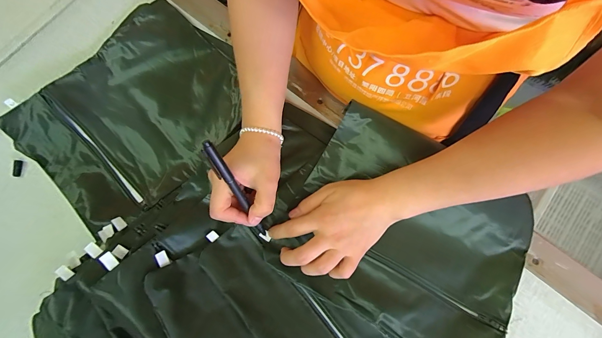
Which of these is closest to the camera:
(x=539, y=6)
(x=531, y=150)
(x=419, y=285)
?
(x=539, y=6)

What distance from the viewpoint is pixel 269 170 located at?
300 mm

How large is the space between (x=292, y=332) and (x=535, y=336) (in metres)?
0.309

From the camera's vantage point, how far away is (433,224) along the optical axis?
1.118 ft

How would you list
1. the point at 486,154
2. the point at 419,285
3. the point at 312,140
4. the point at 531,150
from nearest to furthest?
the point at 531,150
the point at 486,154
the point at 419,285
the point at 312,140

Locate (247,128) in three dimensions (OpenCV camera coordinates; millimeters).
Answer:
(-60, -46, 317)

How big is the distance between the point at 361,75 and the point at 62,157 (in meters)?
0.426

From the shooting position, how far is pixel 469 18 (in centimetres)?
23.8

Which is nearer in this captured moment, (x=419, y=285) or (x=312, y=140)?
(x=419, y=285)

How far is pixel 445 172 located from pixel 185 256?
29.0 centimetres

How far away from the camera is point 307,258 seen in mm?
291

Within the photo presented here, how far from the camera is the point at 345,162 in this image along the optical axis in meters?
0.344

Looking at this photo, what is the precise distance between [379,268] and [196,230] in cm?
21.5

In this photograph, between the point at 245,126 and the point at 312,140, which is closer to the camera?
the point at 245,126

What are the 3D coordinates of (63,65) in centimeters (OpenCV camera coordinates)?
(-36.6, -16.0, 43.2)

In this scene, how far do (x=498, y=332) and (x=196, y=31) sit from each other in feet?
1.810

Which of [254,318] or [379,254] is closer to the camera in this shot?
[254,318]

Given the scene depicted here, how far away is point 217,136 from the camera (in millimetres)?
385

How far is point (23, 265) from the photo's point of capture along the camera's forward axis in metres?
0.568

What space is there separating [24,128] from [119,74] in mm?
147

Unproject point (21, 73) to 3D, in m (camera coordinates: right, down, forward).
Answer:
(-0.432, -0.148, 0.435)

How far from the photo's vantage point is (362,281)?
1.032ft

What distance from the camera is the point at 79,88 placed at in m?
0.417
